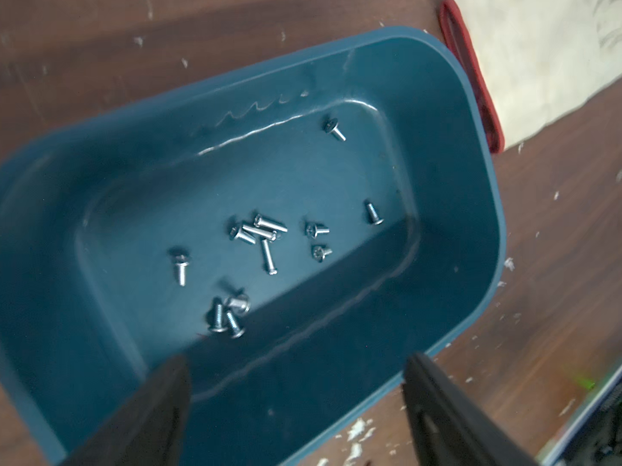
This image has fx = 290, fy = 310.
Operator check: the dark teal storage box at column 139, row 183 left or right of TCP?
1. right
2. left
2.
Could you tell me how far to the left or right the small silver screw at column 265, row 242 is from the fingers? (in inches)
Left: 0.7 inches.
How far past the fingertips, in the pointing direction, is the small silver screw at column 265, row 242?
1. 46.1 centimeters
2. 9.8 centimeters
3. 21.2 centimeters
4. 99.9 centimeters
2.
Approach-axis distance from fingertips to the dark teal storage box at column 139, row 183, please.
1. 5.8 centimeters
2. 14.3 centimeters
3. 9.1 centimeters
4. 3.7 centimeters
3.
